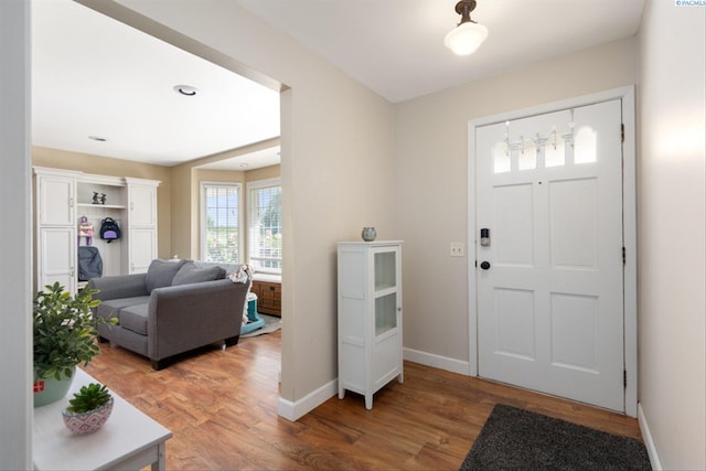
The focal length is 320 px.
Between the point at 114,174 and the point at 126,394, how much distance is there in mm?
4406

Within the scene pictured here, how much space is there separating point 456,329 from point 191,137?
414 centimetres

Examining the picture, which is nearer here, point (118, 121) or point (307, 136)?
point (307, 136)

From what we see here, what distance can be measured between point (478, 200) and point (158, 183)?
550 cm

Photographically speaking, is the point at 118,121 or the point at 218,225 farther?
the point at 218,225

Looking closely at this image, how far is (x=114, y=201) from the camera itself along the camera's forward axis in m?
5.62

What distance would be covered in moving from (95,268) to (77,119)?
251cm

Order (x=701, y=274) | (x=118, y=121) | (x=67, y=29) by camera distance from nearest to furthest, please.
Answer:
1. (x=701, y=274)
2. (x=67, y=29)
3. (x=118, y=121)

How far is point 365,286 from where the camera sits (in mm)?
2326

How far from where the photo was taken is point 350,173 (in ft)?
8.90

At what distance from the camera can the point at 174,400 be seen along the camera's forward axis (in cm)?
244

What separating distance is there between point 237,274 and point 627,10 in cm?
381

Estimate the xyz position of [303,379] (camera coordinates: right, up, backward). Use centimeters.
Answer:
(-34, -100, -225)

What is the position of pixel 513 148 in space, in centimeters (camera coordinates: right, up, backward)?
(129, 70, -261)

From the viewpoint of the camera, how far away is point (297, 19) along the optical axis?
78.7 inches

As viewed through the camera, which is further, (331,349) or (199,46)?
(331,349)

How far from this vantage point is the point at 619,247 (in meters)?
2.21

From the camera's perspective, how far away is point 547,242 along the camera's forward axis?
2.46 metres

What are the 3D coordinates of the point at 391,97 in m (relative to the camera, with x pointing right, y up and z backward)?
(0.37, 1.33, -3.13)

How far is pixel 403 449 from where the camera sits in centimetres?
185

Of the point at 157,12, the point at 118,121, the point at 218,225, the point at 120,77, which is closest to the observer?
the point at 157,12

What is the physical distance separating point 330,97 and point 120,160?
496 cm

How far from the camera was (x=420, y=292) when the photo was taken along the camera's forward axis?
310 centimetres
